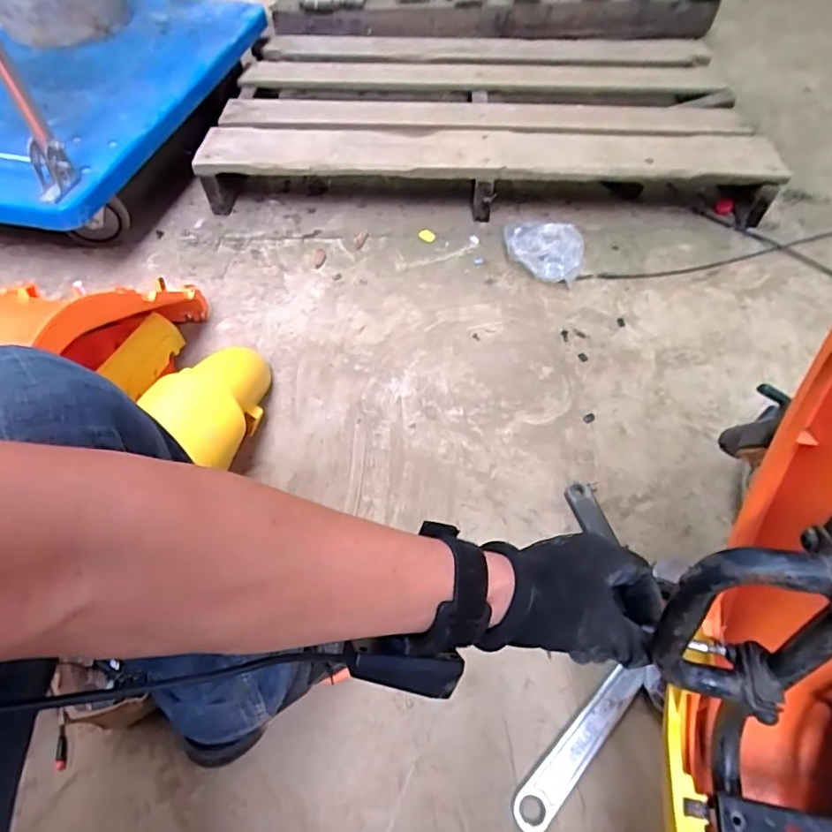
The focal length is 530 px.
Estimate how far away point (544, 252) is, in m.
0.983
